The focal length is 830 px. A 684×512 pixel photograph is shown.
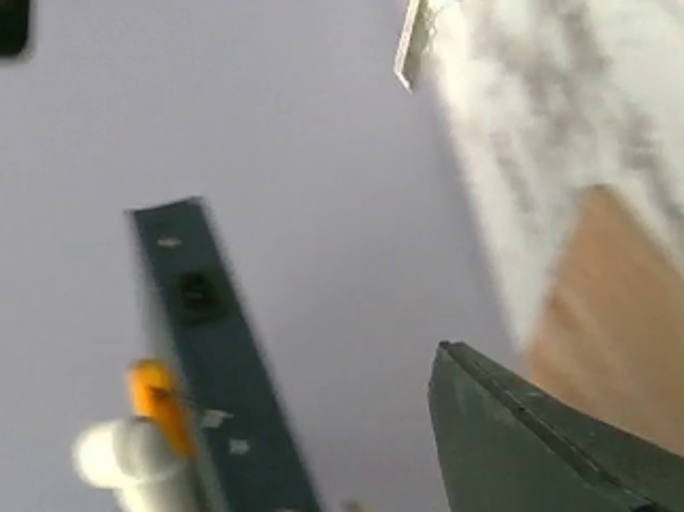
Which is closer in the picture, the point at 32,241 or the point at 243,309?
the point at 243,309

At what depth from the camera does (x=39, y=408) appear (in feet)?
2.17

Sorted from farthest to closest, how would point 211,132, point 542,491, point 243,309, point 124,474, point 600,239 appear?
1. point 211,132
2. point 600,239
3. point 243,309
4. point 124,474
5. point 542,491

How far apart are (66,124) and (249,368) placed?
0.40 meters

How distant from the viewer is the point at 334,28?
790 mm

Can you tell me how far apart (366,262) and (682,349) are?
29.7cm

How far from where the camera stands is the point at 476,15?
0.68 meters

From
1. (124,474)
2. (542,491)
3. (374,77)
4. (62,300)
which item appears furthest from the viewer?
(374,77)

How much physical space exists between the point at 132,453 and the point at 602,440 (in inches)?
13.05

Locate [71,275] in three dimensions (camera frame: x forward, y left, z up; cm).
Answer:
(68.7, 23.1, -1.6)

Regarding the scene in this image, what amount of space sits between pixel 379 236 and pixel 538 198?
0.16 m

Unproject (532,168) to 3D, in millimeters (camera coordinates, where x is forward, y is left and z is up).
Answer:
(658, -142, 66)

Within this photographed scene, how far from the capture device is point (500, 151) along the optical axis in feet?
2.29

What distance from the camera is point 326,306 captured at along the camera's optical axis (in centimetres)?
74.1

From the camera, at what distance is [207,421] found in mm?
382

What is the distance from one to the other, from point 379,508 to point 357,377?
11.3cm

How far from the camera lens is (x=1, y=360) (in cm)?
66.0

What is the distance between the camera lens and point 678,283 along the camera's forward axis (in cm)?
52.7

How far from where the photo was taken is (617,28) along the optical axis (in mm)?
525

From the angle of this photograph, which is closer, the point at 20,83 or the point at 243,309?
the point at 243,309

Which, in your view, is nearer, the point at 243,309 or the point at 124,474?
the point at 124,474

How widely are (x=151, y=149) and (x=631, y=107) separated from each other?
1.290 feet

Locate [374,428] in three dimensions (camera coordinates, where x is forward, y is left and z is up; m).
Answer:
(0.731, -0.027, -0.149)
